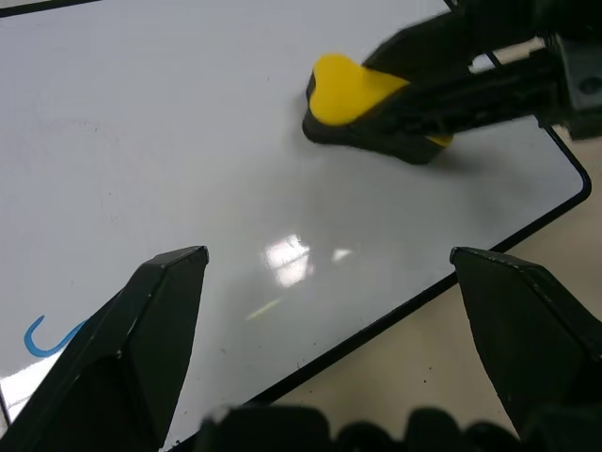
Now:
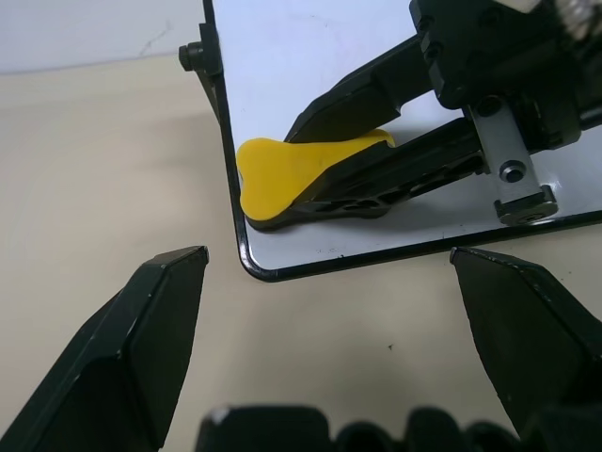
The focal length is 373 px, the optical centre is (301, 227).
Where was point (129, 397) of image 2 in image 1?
on the gripper
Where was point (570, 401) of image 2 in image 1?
on the gripper
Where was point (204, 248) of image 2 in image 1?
on the gripper
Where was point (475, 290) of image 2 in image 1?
on the gripper
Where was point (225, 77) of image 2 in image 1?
out of view
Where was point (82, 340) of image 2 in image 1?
on the gripper
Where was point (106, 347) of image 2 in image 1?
on the gripper
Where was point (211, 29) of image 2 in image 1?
out of view
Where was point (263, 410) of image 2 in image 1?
on the gripper
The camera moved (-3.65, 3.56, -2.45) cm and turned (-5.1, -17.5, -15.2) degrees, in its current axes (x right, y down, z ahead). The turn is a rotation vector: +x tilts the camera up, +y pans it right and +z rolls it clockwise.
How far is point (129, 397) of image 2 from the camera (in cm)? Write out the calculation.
Same point in image 1: it moves with the camera, so can't triangulate
Estimated depth: about 6.2 cm
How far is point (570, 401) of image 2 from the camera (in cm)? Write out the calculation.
Same point in image 1: it moves with the camera, so can't triangulate
Estimated depth: about 6.3 cm
